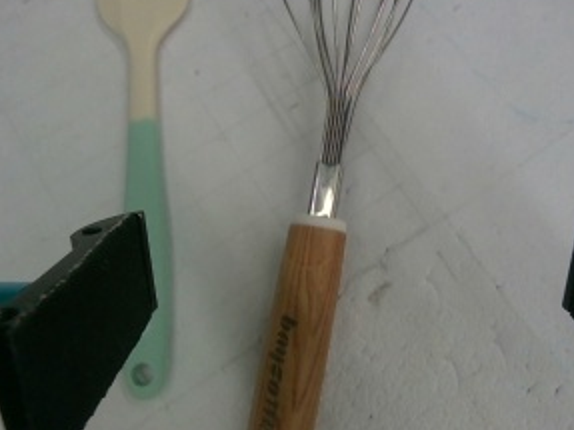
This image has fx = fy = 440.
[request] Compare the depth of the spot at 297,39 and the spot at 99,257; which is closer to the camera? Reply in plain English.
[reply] Between the spot at 297,39 and the spot at 99,257, the one that comes first in depth is the spot at 99,257.
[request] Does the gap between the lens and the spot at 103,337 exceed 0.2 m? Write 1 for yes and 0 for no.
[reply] 0
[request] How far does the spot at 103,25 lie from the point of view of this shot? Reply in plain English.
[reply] Looking through the camera, the spot at 103,25 is about 0.192 m away.
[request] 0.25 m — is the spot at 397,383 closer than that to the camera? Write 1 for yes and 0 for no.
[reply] 1
